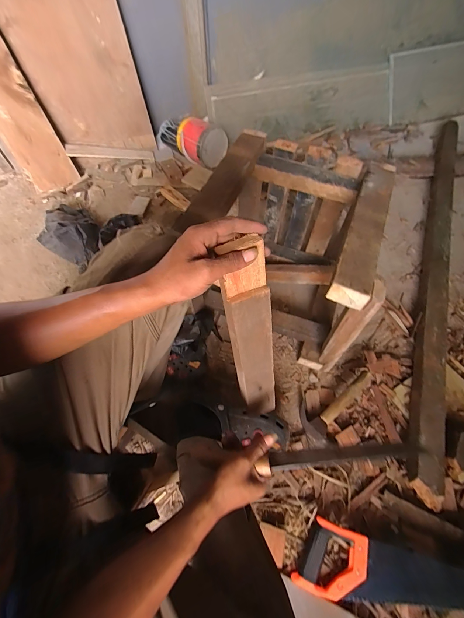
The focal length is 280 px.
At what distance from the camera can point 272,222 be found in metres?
0.85

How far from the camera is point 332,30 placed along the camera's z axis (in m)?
1.21

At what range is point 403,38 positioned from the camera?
1231 mm

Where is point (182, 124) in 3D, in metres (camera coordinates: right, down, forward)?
(-0.208, -0.768, 1.148)

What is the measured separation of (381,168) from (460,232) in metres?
0.67

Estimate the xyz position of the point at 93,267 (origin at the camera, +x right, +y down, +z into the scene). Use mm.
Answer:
(-191, -57, 380)

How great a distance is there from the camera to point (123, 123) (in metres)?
1.17

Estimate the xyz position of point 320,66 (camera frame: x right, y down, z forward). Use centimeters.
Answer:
(40.5, -111.3, 126.5)

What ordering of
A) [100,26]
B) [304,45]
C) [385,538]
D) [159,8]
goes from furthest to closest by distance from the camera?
[304,45]
[159,8]
[100,26]
[385,538]

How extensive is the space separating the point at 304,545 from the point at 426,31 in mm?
1983

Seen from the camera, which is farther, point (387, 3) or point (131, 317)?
point (387, 3)

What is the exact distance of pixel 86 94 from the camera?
1.08 metres

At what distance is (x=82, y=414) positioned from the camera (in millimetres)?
364

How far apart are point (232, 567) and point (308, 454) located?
19.7 centimetres

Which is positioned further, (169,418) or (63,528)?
(169,418)

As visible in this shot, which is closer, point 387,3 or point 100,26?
point 100,26

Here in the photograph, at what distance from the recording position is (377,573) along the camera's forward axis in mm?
526

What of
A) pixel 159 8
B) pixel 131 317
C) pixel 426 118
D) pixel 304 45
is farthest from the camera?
pixel 426 118

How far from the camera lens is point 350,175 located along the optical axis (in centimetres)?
63.7

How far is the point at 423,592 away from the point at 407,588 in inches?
1.05

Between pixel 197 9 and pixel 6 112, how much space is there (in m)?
0.80

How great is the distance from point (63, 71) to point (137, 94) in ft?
0.85

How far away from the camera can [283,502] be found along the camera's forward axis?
24.12 inches
